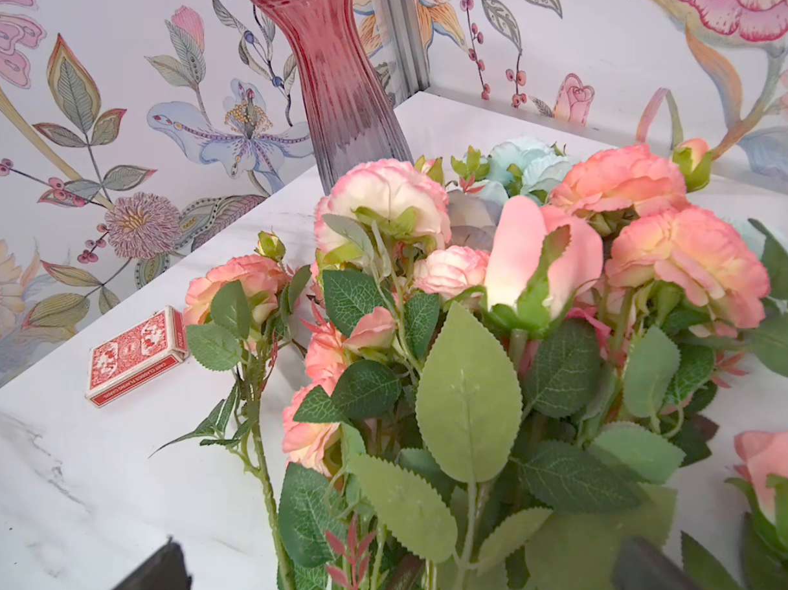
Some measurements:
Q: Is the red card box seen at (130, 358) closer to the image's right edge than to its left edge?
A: No.
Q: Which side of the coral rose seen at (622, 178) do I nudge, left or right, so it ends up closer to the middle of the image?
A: Right.
